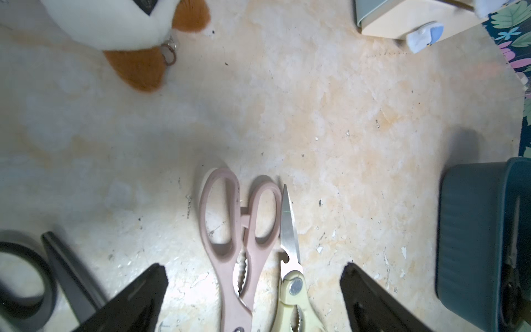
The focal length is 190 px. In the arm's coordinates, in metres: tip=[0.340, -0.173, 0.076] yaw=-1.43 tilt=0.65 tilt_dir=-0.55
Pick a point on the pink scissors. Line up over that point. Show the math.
Pink scissors: at (236, 305)
Where the gripper would land: (225, 234)
Gap right in the picture ≈ 0.008 m
Gap up in the picture ≈ -0.052 m
Picture right, in the arm's axes = (cos(yaw), sin(yaw)) = (cos(-1.43), sin(-1.43)) = (0.140, -0.990)
Picture up, in the arm's axes = (-sin(yaw), cos(yaw)) = (0.990, 0.140)
Move = gap right · picture right + gap up · picture up = 0.008 · (0.140, -0.990) + (-0.052) · (0.990, 0.140) = (-0.050, -0.015) m
Goal = tip + move = (0.340, -0.173) + (-0.050, -0.015) = (0.290, -0.188) m
Distance to move = √((-0.050)² + (-0.015)²) = 0.052 m
Already lined up (within 0.02 m)? 0.052 ≥ 0.02, so no
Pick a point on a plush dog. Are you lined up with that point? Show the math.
Plush dog: at (126, 28)
Where the gripper would land: (225, 234)
Gap right in the picture ≈ -0.062 m
Gap up in the picture ≈ 0.118 m
Picture right, in the arm's axes = (cos(yaw), sin(yaw)) = (cos(-1.43), sin(-1.43)) = (0.140, -0.990)
Picture up, in the arm's axes = (-sin(yaw), cos(yaw)) = (0.990, 0.140)
Move = gap right · picture right + gap up · picture up = -0.062 · (0.140, -0.990) + 0.118 · (0.990, 0.140) = (0.108, 0.078) m
Goal = tip + move = (0.340, -0.173) + (0.108, 0.078) = (0.448, -0.095) m
Distance to move = √(0.108² + 0.078²) = 0.133 m
Lined up (within 0.02 m)? 0.133 ≥ 0.02, so no
